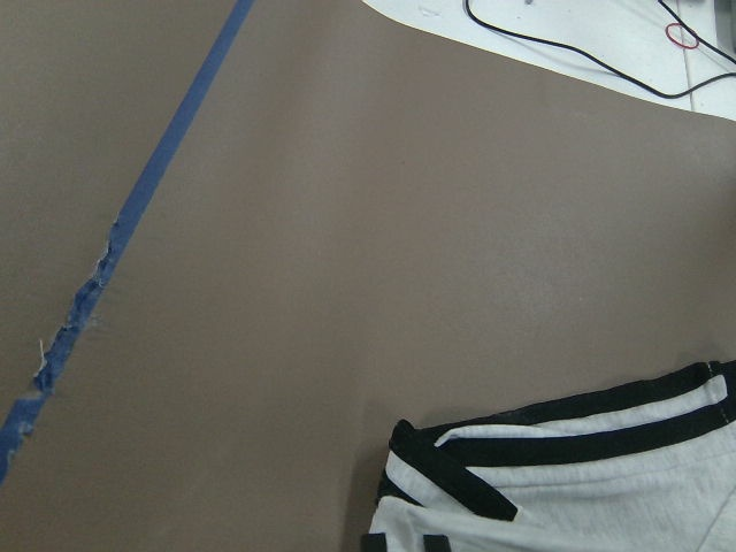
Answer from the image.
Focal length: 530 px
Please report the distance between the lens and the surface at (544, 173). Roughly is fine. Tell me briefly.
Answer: Roughly 319 millimeters.
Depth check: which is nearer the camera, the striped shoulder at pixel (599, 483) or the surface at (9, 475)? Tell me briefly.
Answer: The surface at (9, 475) is nearer the lens.
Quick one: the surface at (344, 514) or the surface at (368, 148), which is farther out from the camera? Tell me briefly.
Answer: Looks like the surface at (368, 148).
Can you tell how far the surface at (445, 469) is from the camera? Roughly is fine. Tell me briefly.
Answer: 215 millimeters or so.
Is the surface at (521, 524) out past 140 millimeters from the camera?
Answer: Yes
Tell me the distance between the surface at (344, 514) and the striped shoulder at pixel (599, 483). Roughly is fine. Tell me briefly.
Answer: My estimate is 112 millimeters.
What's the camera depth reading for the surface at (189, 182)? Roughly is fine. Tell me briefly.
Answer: About 269 millimeters from the camera.
